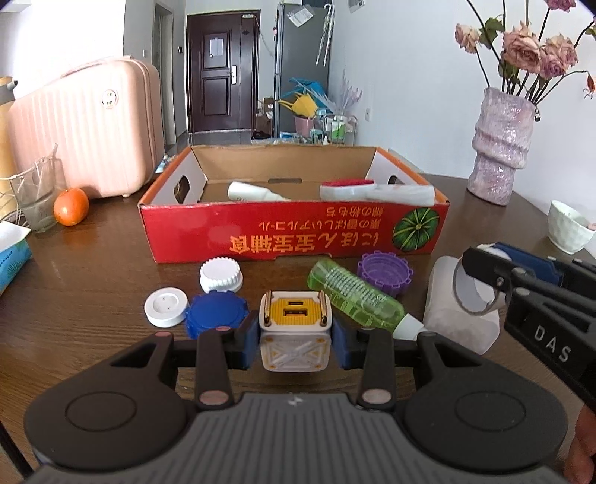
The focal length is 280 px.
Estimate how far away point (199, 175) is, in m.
0.424
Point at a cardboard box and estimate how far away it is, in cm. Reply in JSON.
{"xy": [191, 220], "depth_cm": 24.7}
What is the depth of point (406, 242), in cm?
29.7
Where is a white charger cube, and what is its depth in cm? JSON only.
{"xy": [294, 319], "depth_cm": 14.0}
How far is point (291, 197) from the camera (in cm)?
42.1
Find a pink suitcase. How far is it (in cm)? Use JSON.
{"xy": [100, 113], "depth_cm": 30.8}
